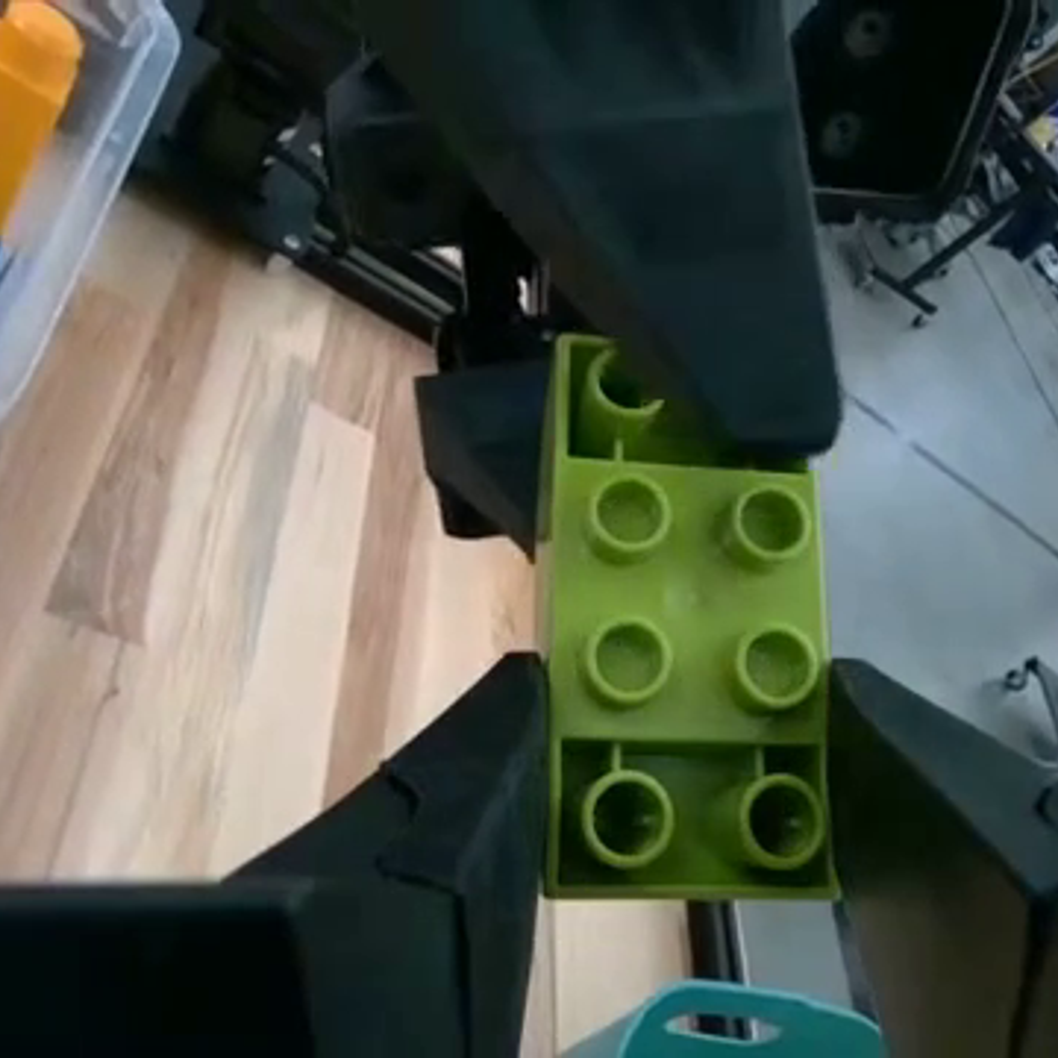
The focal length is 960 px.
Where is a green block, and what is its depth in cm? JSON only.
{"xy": [677, 548], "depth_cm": 10.6}
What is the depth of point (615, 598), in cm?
10.4
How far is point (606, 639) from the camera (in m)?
0.101
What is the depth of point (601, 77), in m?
0.092
